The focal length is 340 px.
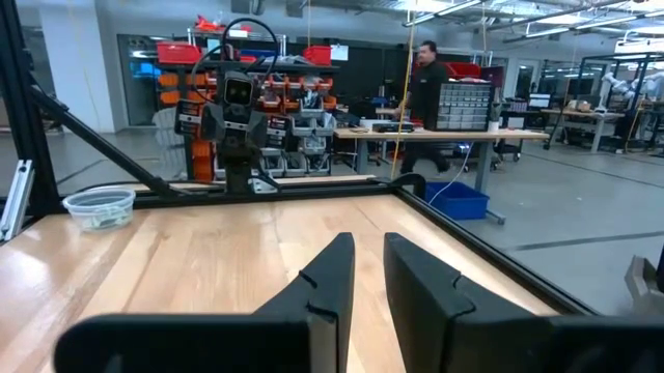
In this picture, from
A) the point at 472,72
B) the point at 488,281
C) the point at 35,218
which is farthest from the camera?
the point at 472,72

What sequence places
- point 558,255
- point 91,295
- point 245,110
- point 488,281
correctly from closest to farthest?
point 91,295, point 488,281, point 245,110, point 558,255

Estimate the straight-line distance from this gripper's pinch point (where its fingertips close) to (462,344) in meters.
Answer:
0.056

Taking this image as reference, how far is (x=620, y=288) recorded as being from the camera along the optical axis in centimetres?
194.1

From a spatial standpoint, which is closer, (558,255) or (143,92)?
(558,255)

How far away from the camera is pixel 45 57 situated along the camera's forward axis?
465.7 cm

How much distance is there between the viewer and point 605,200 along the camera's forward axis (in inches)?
138.43

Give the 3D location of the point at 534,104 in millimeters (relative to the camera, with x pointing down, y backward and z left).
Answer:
(-1439, -5630, -3410)

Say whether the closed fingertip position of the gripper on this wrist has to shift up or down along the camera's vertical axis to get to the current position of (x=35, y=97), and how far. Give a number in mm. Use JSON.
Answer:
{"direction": "up", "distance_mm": 180}

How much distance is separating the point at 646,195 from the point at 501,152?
1.830 m

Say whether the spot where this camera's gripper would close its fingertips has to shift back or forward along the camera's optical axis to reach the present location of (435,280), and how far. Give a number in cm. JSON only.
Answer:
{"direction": "back", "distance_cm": 3.7}

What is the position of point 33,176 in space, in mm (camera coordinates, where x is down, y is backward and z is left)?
(-23, -603, 544)

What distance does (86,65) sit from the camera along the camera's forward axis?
15.710 ft

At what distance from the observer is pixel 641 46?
5382 mm

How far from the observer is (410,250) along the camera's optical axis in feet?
0.295

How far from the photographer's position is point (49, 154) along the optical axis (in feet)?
2.057

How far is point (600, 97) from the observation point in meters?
5.534

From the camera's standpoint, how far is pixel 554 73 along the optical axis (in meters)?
5.605

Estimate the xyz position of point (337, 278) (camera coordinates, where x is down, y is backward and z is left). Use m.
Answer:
(0.019, -0.073, -0.001)

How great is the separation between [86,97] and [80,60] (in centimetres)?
51.6

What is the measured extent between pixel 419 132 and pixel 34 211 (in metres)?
2.348

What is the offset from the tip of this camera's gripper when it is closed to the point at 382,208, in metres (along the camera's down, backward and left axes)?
(0.024, -0.619, -0.096)

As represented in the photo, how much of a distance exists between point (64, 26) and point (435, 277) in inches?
248.31

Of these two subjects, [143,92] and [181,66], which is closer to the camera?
[181,66]

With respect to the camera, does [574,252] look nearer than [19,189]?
No

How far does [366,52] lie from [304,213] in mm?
4399

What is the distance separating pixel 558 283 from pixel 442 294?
2.397 meters
